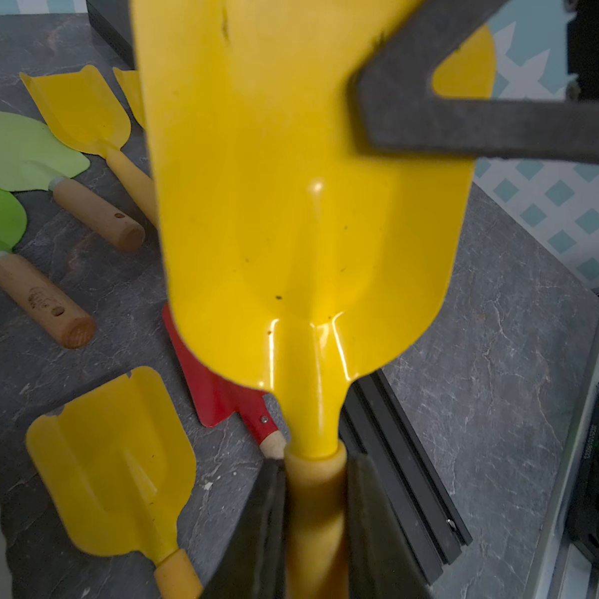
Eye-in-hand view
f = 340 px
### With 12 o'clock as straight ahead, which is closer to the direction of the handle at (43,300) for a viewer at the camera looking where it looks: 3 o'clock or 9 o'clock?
9 o'clock.

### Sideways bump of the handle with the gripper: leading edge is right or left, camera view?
Left.

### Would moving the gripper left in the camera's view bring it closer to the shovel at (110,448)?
Yes.

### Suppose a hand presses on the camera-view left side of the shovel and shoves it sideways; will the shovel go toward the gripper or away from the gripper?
Toward the gripper.

